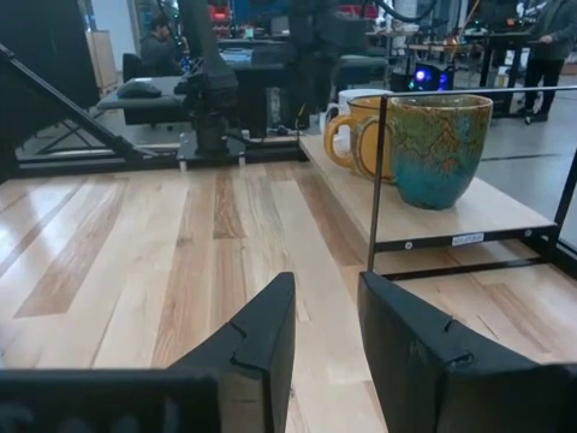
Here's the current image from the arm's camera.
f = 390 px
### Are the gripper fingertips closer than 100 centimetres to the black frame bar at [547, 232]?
yes

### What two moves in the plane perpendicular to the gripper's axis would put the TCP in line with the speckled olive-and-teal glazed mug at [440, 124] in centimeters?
right 13.7 centimetres / up 0.8 centimetres

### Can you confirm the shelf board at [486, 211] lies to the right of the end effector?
yes

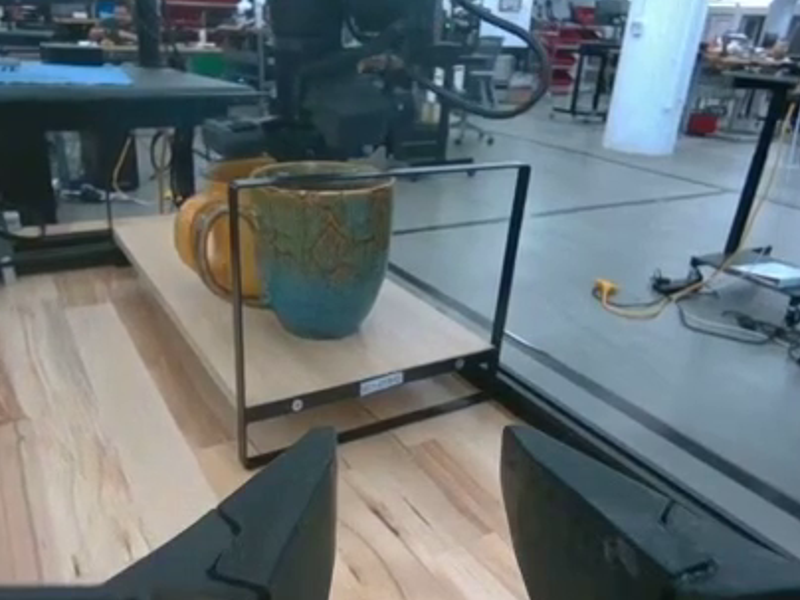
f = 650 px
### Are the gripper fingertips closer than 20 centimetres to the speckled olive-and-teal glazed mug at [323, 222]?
no

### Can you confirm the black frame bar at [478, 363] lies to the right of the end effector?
yes

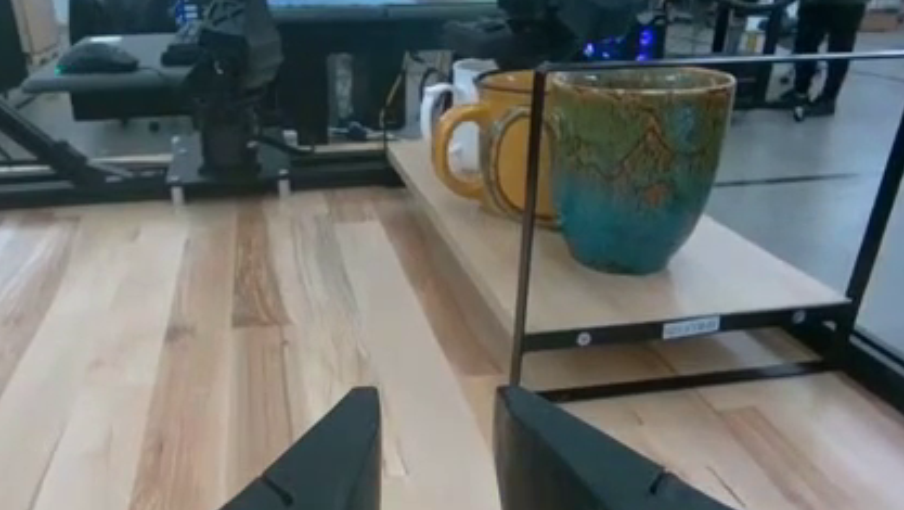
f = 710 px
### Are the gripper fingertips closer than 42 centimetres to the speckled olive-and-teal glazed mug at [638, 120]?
yes

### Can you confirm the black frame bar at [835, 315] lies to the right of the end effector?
yes

